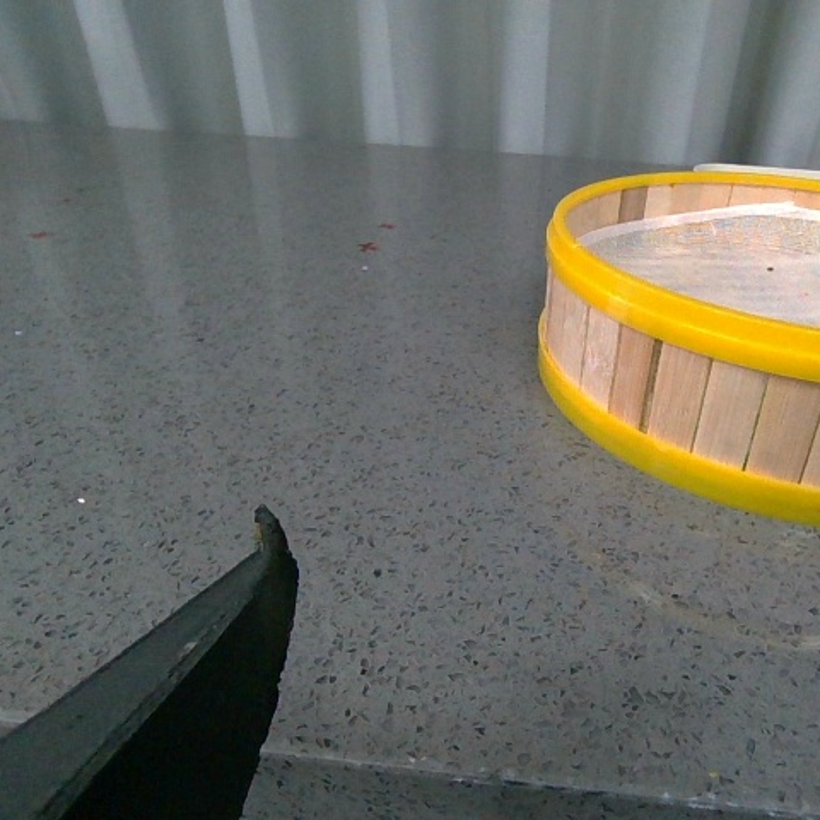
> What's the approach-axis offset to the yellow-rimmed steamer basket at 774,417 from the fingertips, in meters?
0.107 meters or so.
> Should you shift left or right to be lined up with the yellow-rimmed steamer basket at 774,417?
The answer is right.
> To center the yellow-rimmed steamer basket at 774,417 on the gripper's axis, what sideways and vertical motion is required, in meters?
It's 0.073 meters right and 0.037 meters down in the gripper's frame.
